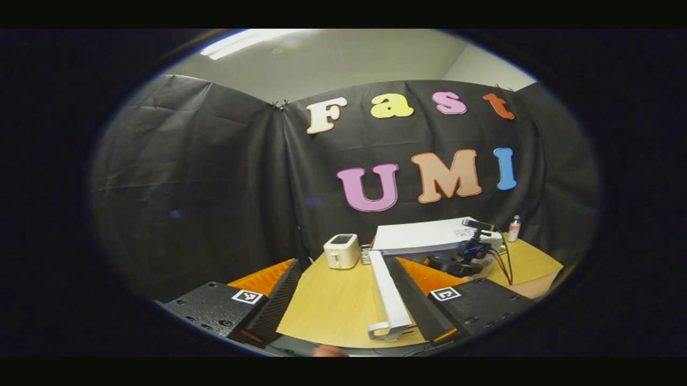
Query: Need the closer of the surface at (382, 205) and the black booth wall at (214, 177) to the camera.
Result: the black booth wall at (214, 177)
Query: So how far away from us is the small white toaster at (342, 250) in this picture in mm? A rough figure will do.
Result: approx. 711 millimeters
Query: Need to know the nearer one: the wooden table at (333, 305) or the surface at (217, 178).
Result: the wooden table at (333, 305)
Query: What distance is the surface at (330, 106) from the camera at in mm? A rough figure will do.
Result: approx. 849 millimeters
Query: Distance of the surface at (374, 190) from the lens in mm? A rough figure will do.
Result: approx. 879 millimeters
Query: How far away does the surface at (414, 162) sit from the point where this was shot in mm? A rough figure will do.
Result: approx. 785 millimeters
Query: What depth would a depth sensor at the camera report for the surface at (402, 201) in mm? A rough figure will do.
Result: approx. 845 millimeters
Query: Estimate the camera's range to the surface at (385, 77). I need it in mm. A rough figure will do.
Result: approx. 791 millimeters
